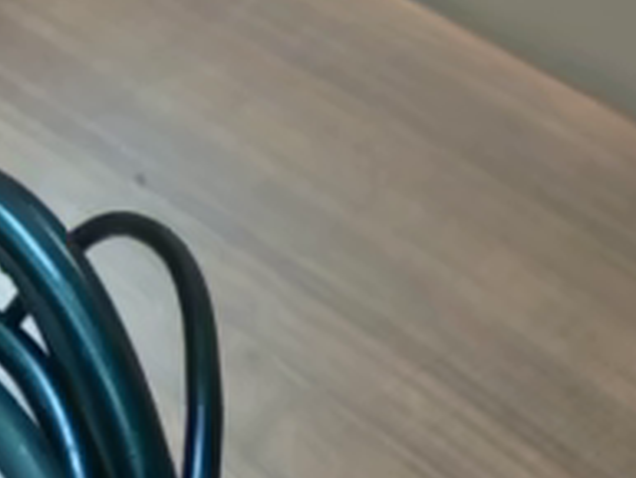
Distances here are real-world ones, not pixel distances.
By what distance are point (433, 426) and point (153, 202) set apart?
201 millimetres

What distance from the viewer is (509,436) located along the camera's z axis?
0.53 metres

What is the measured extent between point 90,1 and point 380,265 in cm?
28.2

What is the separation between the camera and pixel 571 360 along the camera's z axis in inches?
22.12

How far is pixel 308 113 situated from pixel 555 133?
147mm

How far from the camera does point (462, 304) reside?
0.58m

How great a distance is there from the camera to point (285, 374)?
538 millimetres

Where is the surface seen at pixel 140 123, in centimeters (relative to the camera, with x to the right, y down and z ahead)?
(-10.9, -6.9, 64.3)

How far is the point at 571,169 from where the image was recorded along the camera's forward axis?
2.131 ft

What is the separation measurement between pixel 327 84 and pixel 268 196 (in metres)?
0.10

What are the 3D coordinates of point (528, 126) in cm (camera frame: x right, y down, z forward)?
(12.2, -6.5, 66.9)

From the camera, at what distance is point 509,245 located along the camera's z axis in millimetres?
607

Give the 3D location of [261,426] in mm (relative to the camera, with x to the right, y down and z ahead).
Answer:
(-29, 91, 517)

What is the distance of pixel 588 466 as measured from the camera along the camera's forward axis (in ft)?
1.72

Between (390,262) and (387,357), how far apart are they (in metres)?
0.06

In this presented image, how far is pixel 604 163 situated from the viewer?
0.66 metres

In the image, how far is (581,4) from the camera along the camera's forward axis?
674 mm

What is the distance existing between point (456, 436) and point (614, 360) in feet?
0.32
